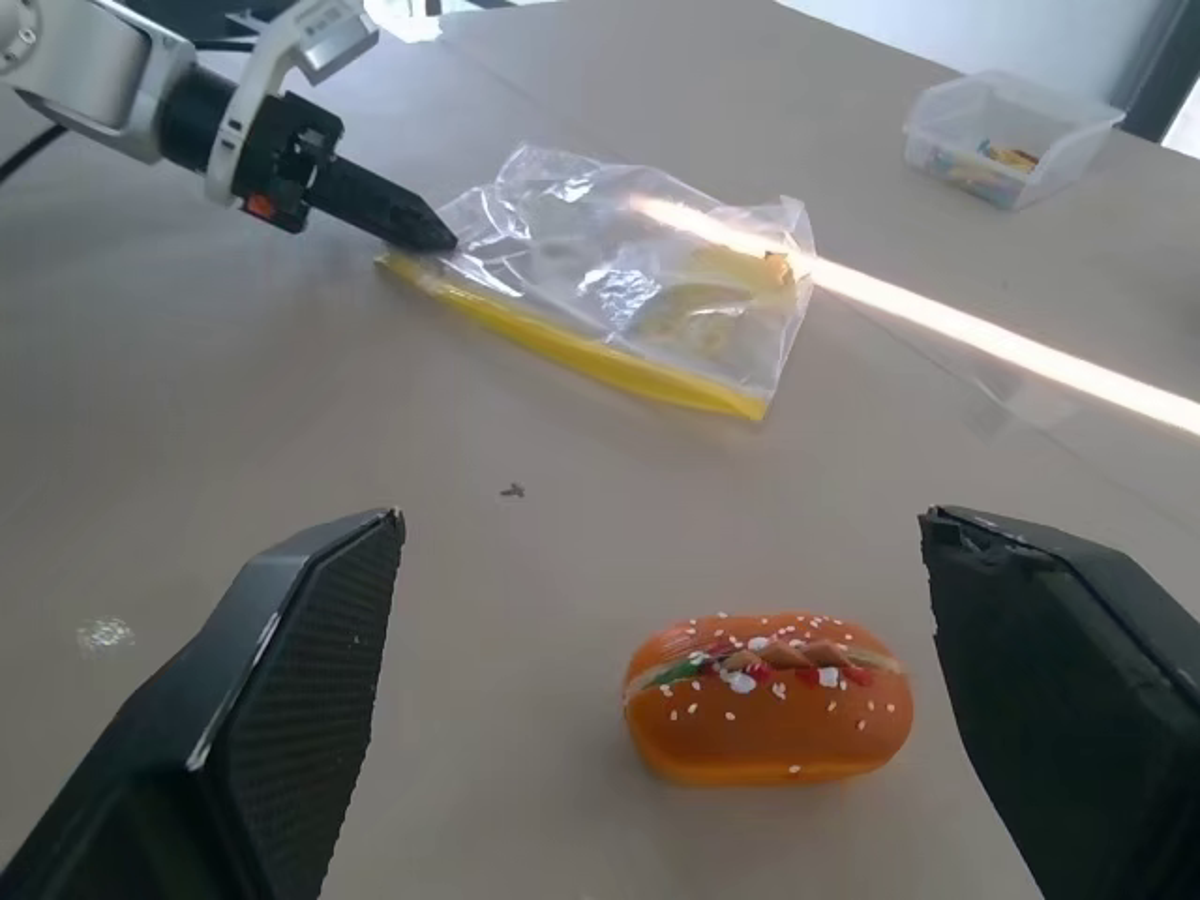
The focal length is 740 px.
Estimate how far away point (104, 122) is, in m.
0.329
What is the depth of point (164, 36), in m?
0.328
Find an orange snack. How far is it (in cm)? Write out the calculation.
Location: (780, 698)
Edges: (766, 616), (770, 783)
Apparent size = sqrt((770 - 766)^2 + (783 - 616)^2) = 167 px
Real size: about 4.4 cm
Depth = focal length * real size / apparent size = 740 * 4.4 / 167 = 19.5 cm
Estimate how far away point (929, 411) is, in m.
0.330
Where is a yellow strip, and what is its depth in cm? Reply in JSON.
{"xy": [630, 374], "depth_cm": 33.4}
